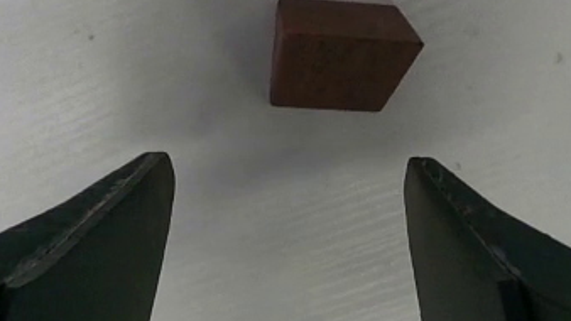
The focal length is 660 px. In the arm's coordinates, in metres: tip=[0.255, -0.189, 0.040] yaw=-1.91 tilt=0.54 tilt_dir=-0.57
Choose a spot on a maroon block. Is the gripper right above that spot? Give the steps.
Maroon block: pixel (343, 54)
Where the gripper would land: (279, 126)
Gap right in the picture ≈ 0.012 m
Gap up in the picture ≈ 0.026 m
Picture right, in the arm's axes = (cos(yaw), sin(yaw)) = (cos(-1.91), sin(-1.91)) = (-0.333, -0.943)
Picture up, in the arm's axes = (-sin(yaw), cos(yaw)) = (0.943, -0.333)
Move = gap right × picture right + gap up × picture up = 0.012 × (-0.333, -0.943) + 0.026 × (0.943, -0.333) = (0.021, -0.020) m
New position = tip + move = (0.255, -0.189) + (0.021, -0.020) = (0.276, -0.209) m
Distance to move = √(0.021² + (-0.020)²) = 0.029 m
Lined up (within 0.02 m)? 0.029 ≥ 0.02, so no
